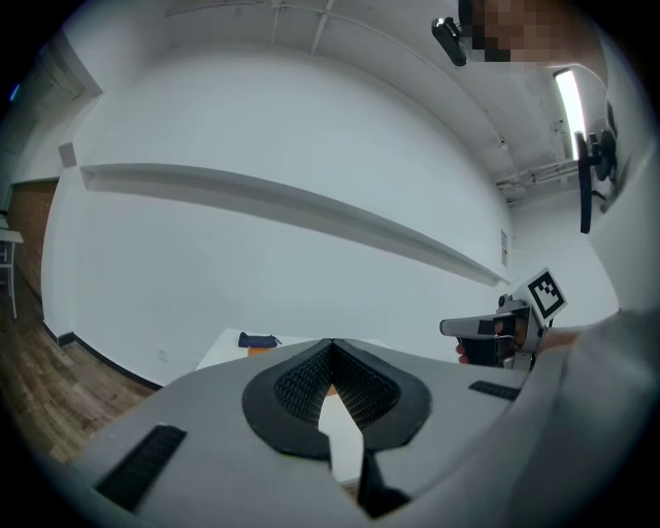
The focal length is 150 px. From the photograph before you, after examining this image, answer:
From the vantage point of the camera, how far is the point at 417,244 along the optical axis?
116.7cm

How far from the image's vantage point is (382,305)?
1.063 meters

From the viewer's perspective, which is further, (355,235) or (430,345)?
(430,345)

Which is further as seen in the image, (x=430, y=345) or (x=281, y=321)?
(x=430, y=345)

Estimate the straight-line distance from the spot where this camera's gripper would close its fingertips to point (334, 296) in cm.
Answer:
86.7

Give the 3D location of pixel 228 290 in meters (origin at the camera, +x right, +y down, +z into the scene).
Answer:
(-0.576, 0.150, 0.786)

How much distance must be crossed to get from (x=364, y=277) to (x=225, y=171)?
1.028m

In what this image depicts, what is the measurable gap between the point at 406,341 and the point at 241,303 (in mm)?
1261

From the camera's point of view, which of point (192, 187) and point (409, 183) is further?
point (409, 183)

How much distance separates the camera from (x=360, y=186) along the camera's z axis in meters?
0.850

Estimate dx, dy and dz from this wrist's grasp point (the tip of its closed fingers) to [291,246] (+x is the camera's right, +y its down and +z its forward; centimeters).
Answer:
(-23.6, -15.3, 78.3)

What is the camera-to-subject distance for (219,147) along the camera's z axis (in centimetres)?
61.8

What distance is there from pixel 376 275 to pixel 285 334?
71.1 centimetres

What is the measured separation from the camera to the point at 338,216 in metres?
0.977

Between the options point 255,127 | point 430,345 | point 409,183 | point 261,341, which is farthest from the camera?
point 430,345

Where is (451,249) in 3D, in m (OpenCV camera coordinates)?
(1.006, -0.124, 1.104)

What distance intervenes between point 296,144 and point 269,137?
159 mm

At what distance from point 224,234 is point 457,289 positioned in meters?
2.044

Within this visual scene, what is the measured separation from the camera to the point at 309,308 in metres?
0.918

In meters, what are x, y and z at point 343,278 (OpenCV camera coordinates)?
(0.087, 0.096, 0.982)

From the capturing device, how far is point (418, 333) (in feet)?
3.855

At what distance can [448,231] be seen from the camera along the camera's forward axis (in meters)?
1.073

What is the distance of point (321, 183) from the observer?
78.3 centimetres

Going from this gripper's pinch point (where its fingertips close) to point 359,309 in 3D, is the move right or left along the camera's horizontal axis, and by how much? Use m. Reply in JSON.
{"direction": "right", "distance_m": 0.188}

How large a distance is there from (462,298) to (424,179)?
1.301 m

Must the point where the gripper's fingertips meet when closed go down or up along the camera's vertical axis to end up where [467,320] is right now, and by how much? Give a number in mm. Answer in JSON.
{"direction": "down", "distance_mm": 25}

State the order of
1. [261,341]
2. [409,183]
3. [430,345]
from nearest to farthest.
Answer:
[261,341] < [409,183] < [430,345]
